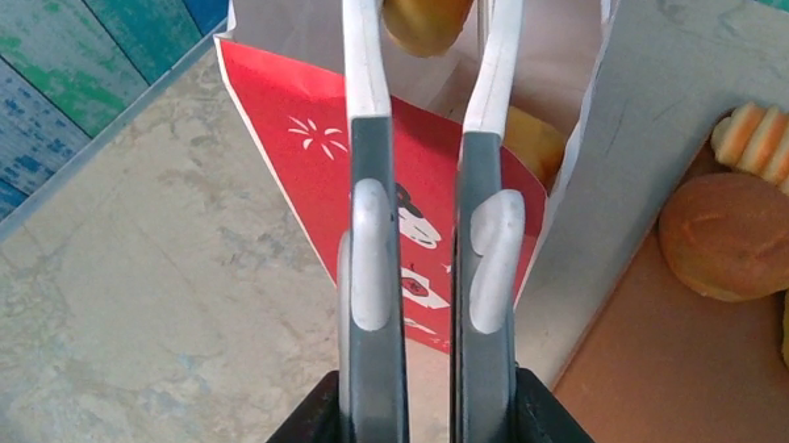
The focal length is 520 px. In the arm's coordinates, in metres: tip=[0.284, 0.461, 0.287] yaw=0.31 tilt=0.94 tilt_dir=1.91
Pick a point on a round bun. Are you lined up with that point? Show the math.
Round bun: at (734, 237)
Spot straight below the gripper: (428, 396)
Error right in the image ≈ 0.191 m
Error up in the image ≈ 0.127 m
Image right, in the arm's axes = (cos(yaw), sin(yaw)) = (cos(0.31), sin(0.31)) = (0.952, 0.305)
Image up, in the arm's axes = (-sin(yaw), cos(yaw)) = (-0.305, 0.952)
Move = error right * image right + error up * image up = 0.191 * (0.952, 0.305) + 0.127 * (-0.305, 0.952) = (0.143, 0.179) m
New position = tip + move = (0.284, 0.461) + (0.143, 0.179) = (0.427, 0.640) m
Distance to move = sqrt(0.143^2 + 0.179^2) = 0.229 m
Lined up (within 0.02 m)? 0.229 >= 0.02, so no
